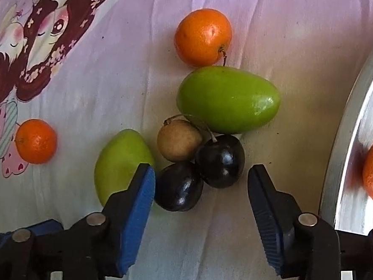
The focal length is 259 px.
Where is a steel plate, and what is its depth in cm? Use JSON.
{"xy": [362, 107], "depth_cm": 9.3}
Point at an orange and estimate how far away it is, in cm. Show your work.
Location: (203, 37)
Opposite edges: (178, 25), (228, 50)
Size in the image = √((228 - 178)² + (50 - 25)²) = 56 px
True size ≈ 3.3 cm
Depth = focal length × true size / size in the image = 259 × 3.3 / 56 = 15.3 cm
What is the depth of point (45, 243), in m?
0.062
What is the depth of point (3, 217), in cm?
20.6
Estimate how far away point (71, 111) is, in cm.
20.3
